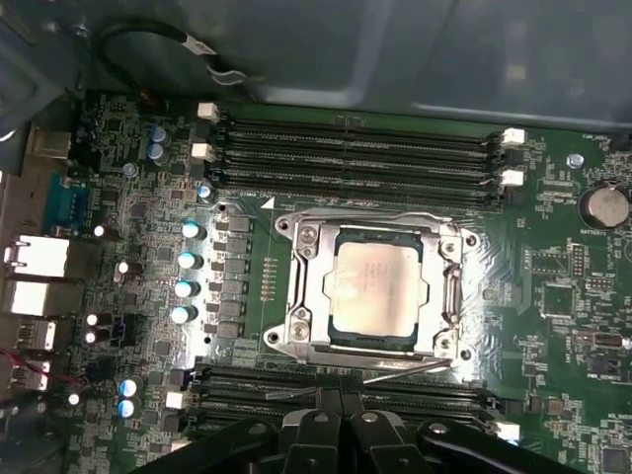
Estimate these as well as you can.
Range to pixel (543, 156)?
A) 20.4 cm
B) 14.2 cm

A

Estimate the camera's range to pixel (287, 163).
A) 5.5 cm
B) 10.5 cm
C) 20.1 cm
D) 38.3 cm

C

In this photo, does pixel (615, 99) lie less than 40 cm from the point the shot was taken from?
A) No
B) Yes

B

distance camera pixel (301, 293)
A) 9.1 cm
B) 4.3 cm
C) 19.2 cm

C

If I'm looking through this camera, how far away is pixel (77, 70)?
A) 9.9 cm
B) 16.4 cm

B

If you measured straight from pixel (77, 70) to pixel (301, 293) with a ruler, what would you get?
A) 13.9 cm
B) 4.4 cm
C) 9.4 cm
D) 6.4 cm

A

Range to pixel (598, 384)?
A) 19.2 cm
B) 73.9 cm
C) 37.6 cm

A

